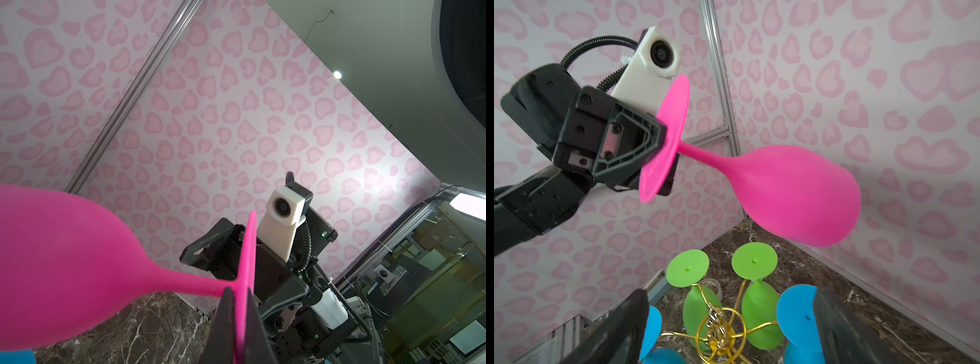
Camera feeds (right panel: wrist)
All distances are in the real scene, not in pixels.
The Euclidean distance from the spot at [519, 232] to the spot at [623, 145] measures 18.5 cm.
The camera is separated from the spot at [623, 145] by 16.9 cm.
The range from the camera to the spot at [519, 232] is 22.6 cm.
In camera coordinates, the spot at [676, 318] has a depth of 60.1 cm.
